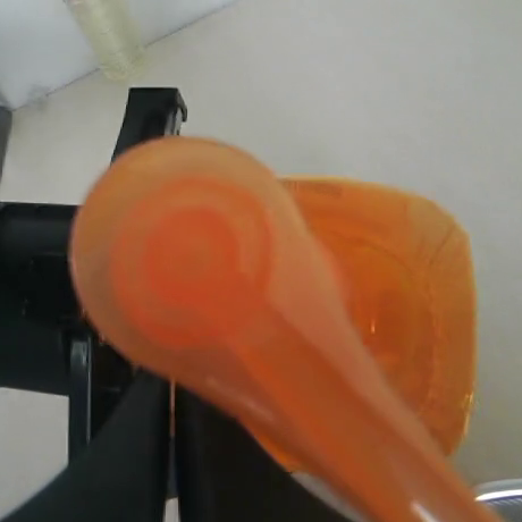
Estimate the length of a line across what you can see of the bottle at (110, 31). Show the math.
Physical size ≈ 5.9 cm
Endpoints: (89, 43), (131, 20)
Size in the image = sqrt((131 - 89)^2 + (43 - 20)^2) = 48 px
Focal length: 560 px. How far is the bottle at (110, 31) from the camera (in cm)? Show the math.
Depth = focal length * physical size / size in the image = 560 * 5.9 / 48 = 68.8 cm
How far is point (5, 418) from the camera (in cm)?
41.8
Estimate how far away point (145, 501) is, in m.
0.068
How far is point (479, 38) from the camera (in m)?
0.543
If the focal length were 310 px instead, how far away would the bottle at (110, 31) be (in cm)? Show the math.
Depth = focal length * physical size / size in the image = 310 * 5.9 / 48 = 38.1 cm
